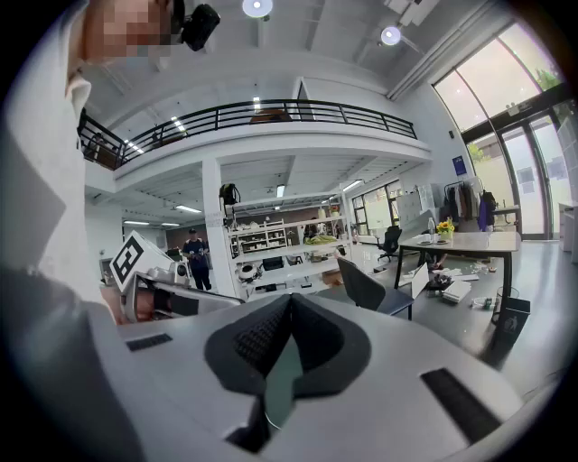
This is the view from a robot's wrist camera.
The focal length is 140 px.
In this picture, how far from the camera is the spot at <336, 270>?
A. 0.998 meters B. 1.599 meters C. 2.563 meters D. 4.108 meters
C

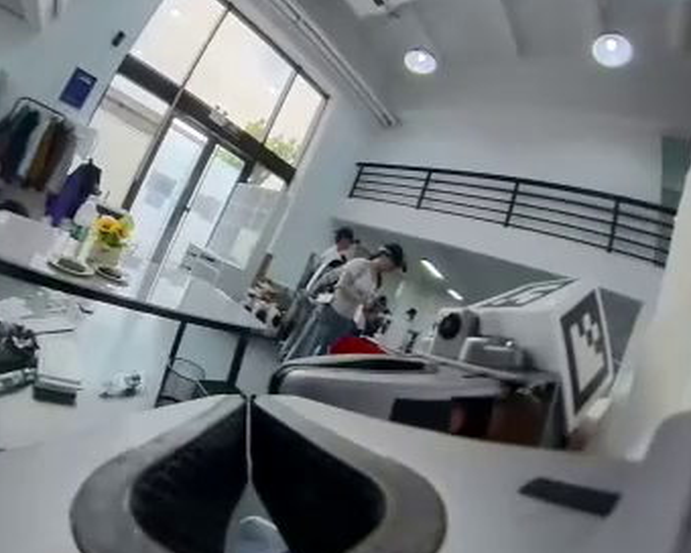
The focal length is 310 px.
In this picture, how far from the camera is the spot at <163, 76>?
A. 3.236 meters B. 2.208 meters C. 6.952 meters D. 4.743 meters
A

